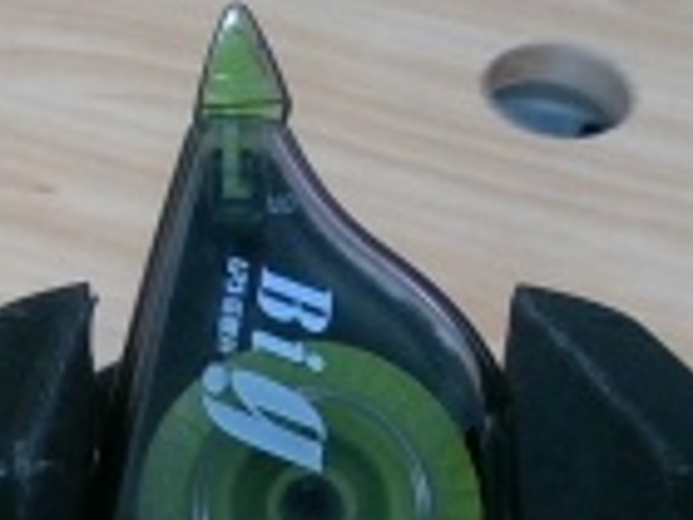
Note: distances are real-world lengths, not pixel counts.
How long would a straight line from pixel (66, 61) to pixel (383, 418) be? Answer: Roughly 0.323 meters.
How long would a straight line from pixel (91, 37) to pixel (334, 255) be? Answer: Roughly 0.322 meters.
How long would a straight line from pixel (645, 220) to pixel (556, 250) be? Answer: Roughly 0.031 meters.
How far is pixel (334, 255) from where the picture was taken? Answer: Maybe 0.092 meters.
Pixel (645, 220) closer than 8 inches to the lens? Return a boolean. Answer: false
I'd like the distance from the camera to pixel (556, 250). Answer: 0.336 meters or so.
